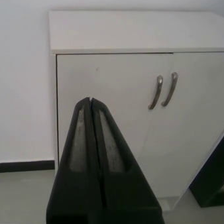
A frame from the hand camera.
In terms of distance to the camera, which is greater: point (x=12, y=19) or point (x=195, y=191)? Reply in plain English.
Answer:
Point (x=195, y=191) is farther.
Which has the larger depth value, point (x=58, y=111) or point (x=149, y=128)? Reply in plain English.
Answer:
Point (x=149, y=128) is deeper.
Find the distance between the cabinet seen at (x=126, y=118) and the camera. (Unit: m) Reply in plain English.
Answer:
0.537 metres.
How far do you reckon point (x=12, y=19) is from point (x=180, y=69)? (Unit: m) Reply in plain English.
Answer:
It comes to 0.464 metres.
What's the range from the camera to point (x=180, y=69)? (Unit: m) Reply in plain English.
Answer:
That's 0.494 metres.
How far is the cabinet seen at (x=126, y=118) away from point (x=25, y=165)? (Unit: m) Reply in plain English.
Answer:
The distance is about 0.647 metres.
